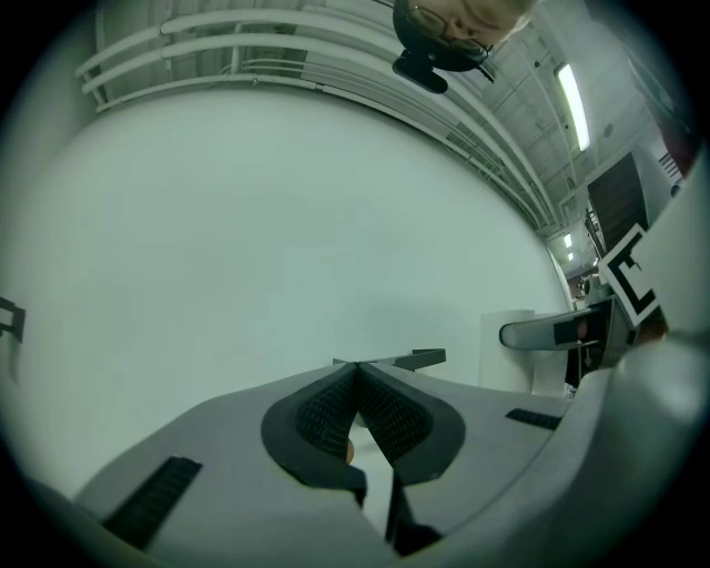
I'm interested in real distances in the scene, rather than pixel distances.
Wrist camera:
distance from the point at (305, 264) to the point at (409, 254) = 29.5 cm
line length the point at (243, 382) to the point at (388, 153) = 101.4 cm
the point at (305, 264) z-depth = 34.3 cm
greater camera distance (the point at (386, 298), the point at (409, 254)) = the point at (409, 254)
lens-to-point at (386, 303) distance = 38.0 cm
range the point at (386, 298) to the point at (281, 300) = 22.9 cm
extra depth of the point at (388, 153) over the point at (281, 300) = 41.7 cm
